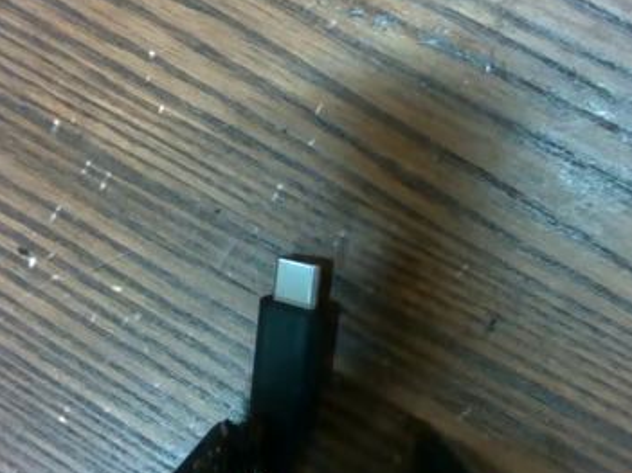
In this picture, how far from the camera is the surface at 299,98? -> 9.6 centimetres
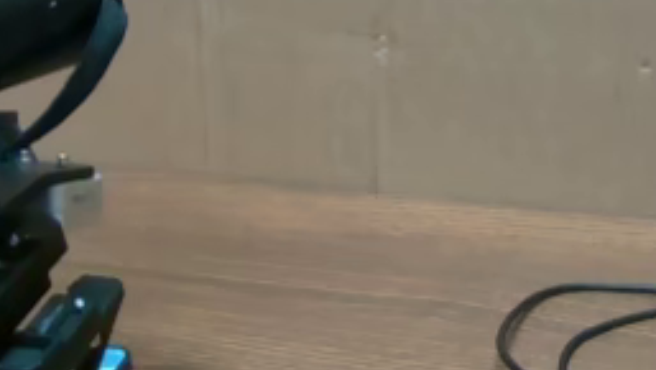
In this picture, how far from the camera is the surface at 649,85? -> 56.5 centimetres
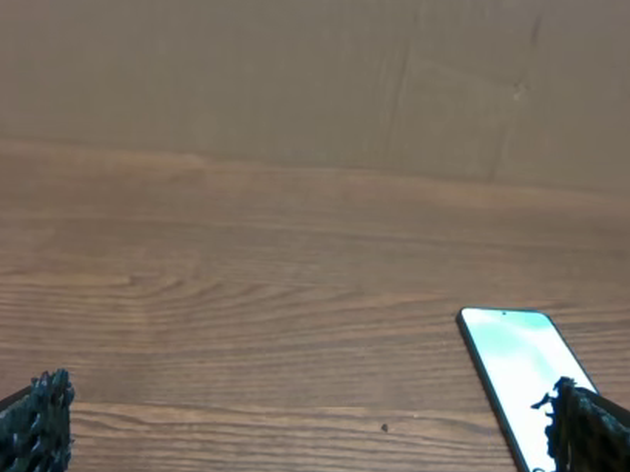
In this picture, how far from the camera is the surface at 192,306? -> 36.9 centimetres
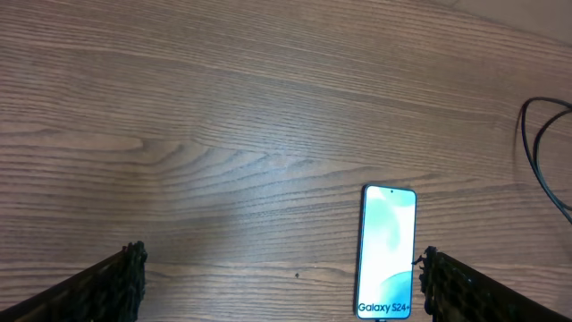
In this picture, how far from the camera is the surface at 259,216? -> 32.2 centimetres
